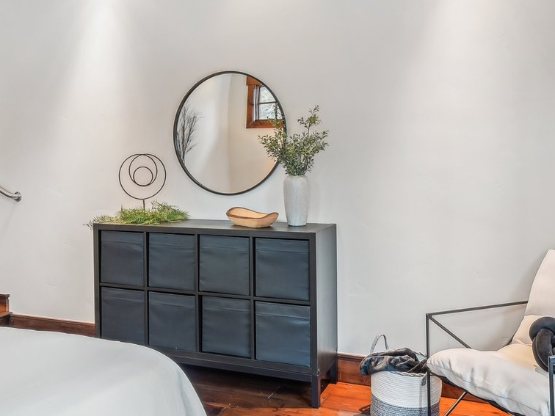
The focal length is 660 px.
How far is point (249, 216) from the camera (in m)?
3.402
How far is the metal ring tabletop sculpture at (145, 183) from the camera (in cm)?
400.8
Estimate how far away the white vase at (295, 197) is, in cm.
336.5
